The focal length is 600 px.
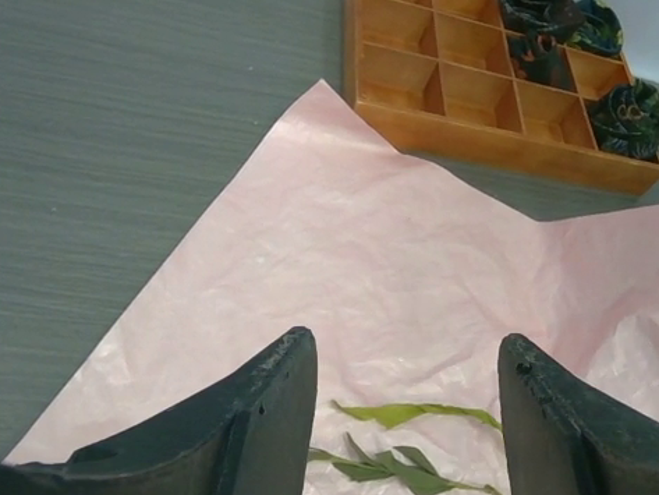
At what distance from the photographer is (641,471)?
5.2 cm

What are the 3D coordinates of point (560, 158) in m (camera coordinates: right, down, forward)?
(0.235, -0.091, 0.591)

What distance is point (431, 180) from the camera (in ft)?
1.856

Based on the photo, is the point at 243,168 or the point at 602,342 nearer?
the point at 602,342

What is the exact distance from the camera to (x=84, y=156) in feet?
1.645

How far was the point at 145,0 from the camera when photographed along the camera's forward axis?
0.623 meters

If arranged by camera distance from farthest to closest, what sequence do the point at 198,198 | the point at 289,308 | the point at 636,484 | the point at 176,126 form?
the point at 176,126 > the point at 198,198 > the point at 289,308 > the point at 636,484

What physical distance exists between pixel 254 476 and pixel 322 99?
0.479m

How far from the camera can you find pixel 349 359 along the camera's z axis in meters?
0.447

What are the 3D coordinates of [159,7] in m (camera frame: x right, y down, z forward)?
(-0.161, -0.232, 0.622)

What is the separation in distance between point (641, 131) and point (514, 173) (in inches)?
5.50

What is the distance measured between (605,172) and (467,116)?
15.7cm

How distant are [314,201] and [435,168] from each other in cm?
12.8

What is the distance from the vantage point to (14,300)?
42.5cm

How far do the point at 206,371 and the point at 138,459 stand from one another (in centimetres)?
35.8

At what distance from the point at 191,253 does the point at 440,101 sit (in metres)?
0.292

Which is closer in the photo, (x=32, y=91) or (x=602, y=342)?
(x=602, y=342)

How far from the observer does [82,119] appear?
0.522 m

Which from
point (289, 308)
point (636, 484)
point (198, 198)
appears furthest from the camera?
point (198, 198)

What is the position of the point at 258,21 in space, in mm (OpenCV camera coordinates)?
(-70, -231, 646)

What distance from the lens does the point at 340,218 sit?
0.522m

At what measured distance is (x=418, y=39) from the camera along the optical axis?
66.6 centimetres

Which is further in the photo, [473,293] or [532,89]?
[532,89]
